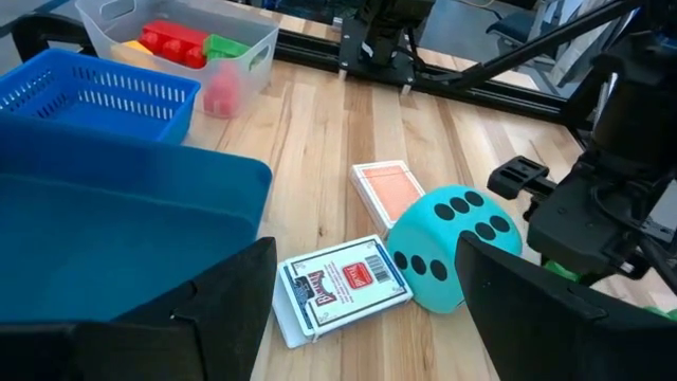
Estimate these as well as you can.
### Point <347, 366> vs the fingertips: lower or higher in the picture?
lower

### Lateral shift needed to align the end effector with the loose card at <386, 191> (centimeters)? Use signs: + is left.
-3.8

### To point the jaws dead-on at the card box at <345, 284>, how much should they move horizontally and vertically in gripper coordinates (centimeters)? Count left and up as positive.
0.7, -10.9

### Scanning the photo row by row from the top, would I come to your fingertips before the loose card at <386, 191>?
no

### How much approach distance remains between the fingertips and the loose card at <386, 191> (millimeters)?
250

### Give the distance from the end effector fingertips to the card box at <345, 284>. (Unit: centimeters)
17.8

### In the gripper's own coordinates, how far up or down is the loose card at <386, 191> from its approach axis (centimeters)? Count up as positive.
-6.7

